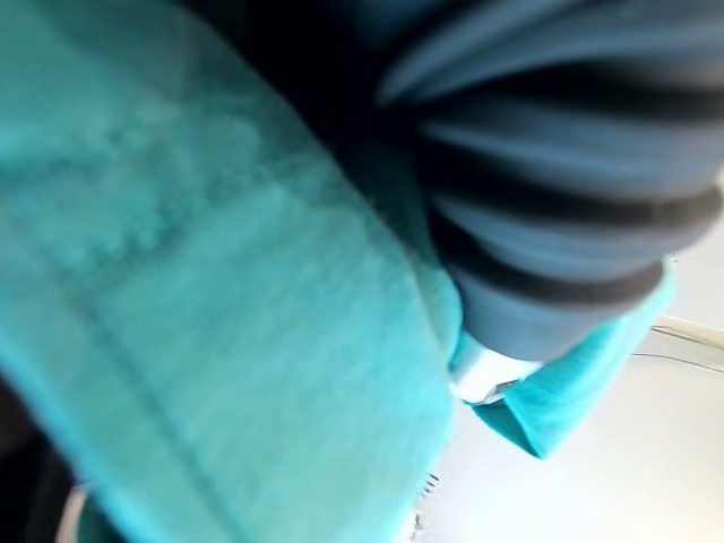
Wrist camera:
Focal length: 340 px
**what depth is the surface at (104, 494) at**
Around 4 centimetres.

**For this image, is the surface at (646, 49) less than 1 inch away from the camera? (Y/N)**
N

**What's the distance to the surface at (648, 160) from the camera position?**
The camera is 6 centimetres from the surface at (648, 160).

